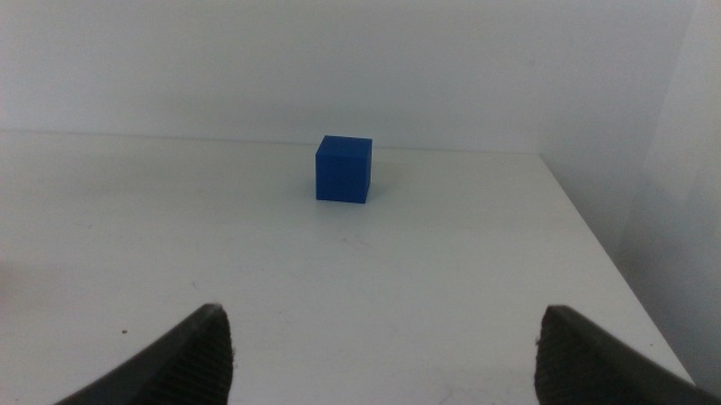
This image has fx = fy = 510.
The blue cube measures 5.2 centimeters across.
